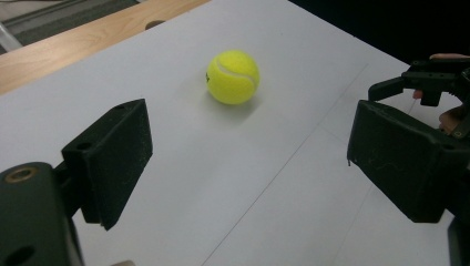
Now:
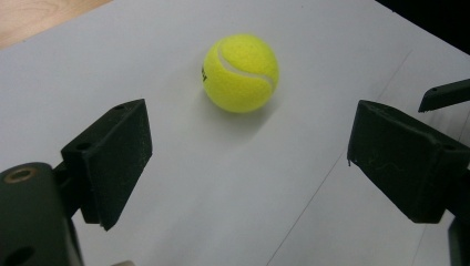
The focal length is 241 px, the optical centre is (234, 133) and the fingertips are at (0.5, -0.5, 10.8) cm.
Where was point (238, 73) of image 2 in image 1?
[230, 74]
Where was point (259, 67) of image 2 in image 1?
[244, 70]
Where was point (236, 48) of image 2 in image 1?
[228, 58]
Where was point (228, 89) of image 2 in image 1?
[224, 85]
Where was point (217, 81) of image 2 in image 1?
[216, 80]
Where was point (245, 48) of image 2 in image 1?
[234, 57]
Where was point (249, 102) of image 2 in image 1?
[239, 95]
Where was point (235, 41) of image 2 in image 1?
[228, 54]
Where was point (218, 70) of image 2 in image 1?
[217, 72]
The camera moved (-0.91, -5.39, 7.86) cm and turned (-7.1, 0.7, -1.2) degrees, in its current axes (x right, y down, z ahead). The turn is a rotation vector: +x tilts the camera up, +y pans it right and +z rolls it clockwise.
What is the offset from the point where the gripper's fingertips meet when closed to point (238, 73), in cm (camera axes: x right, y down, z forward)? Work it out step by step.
Match in image 1: (230, 74)
Lens distortion: small
With the camera's turn undone = (230, 74) rotated by (7.1, -0.7, 1.2) degrees = (228, 41)
Shift in y = 41 - 73 = -32 px
Pixels from centre = 41 - 133 = -92 px
Depth = (focal length × move down - pixels from centre × move ahead) / shift = (241 × (-5.39) - (-92) × 7.86) / (-32) = (-1298.99 - (-723.12)) / (-32) = -575.87 / (-32) = 18.0 cm
Right of the camera = (x - centre x) × depth / focal length = (238 - 234) × 18.0 / 241 = 0.3 cm
Down from the camera = (y - centre y) × depth / focal length = (73 - 133) × 18.0 / 241 = -4.5 cm
From the fingertips = (right, down, depth) - fingertips = (0.3, -4.5, 18.0) - (0.5, -0.5, 10.8) = (-0.2, -4.0, 7.2) cm
Between the fingers? no
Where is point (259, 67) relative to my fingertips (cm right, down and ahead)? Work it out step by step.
Match in image 1: (244, 70)
Lens distortion: small
With the camera's turn undone = (244, 70) rotated by (7.1, -0.7, 1.2) degrees = (243, 37)
Shift in y = 37 - 67 = -30 px
Pixels from centre = 37 - 133 = -96 px
Depth = (focal length × move down - pixels from centre × move ahead) / shift = (241 × (-5.39) - (-96) × 7.86) / (-30) = (-1298.99 - (-754.56)) / (-30) = -544.43 / (-30) = 18.1 cm
Right of the camera = (x - centre x) × depth / focal length = (259 - 234) × 18.1 / 241 = 1.9 cm
Down from the camera = (y - centre y) × depth / focal length = (67 - 133) × 18.1 / 241 = -5.0 cm
From the fingertips = (right, down, depth) - fingertips = (1.9, -5.0, 18.1) - (0.5, -0.5, 10.8) = (1.4, -4.5, 7.3) cm
Between the fingers? no
